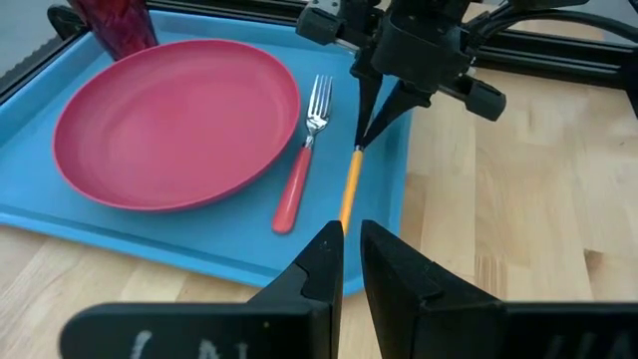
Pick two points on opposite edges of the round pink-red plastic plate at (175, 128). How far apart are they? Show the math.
Actual span ≈ 24.3 cm
Edges: (55, 156), (298, 95)
Span in pixels = √((298 − 55)² + (156 − 95)²) = 251 px
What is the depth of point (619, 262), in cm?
28.0
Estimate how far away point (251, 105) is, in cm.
37.7
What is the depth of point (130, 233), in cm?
29.4
